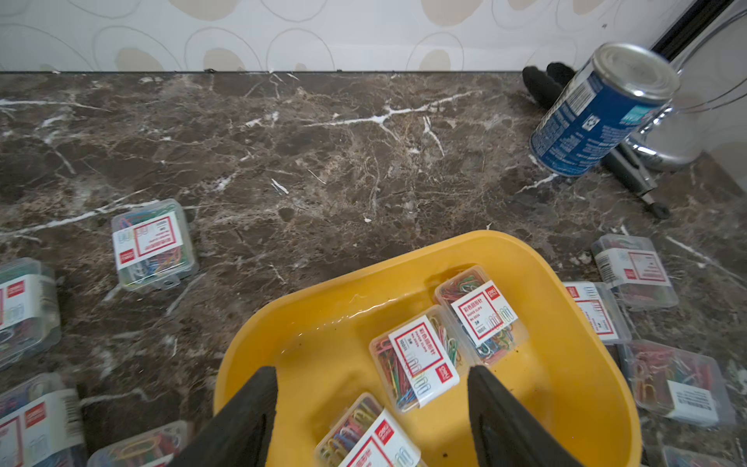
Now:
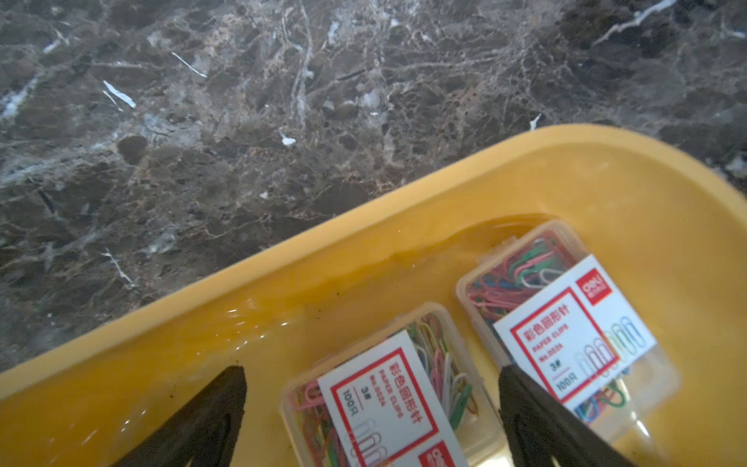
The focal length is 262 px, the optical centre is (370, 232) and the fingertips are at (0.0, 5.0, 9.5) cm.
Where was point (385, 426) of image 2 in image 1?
[419, 355]
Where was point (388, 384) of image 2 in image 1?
[419, 337]
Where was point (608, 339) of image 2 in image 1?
[498, 314]
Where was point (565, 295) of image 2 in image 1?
[480, 295]
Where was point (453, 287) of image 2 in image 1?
[434, 290]
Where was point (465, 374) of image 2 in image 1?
[453, 338]
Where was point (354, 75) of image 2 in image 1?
[400, 192]
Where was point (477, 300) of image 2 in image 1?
[444, 297]
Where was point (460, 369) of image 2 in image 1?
[450, 336]
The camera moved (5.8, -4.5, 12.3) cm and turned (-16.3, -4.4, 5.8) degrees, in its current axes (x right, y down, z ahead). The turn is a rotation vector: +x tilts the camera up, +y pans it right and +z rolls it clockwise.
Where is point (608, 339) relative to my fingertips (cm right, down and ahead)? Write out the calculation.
In image 1: (498, 314)
Lens distortion: small
Without the rotation = (498, 314) rotated by (16.3, 4.4, -5.8) degrees = (522, 225)
Parallax in y = 225 - 339 = -114 px
Pixels from centre = 225 - 232 = -7 px
Depth = (focal length * move down - pixels from centre * move ahead) / parallax = (262 * (-4.5) - (-7) * 12.3) / (-114) = (-1179 - (-86.1)) / (-114) = -1092.9 / (-114) = 9.6 cm
Right of the camera: about 8.7 cm
Down from the camera: about 3.6 cm
From the fingertips = (right, down, depth) - fingertips = (8.7, 3.6, 9.6) - (0.0, 5.0, 9.5) = (8.7, -1.4, 0.1) cm
Would closing now pinch that exact spot? no
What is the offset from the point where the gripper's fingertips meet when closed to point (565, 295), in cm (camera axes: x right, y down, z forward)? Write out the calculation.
In image 1: (480, 295)
Lens distortion: small, but non-square pixels can throw off triangulation
Depth: about 9.8 cm
Right of the camera: about 7.3 cm
Down from the camera: about 2.2 cm
From the fingertips = (right, down, depth) - fingertips = (7.3, 2.2, 9.8) - (0.0, 5.0, 9.5) = (7.3, -2.8, 0.3) cm
Would closing now pinch that exact spot? no
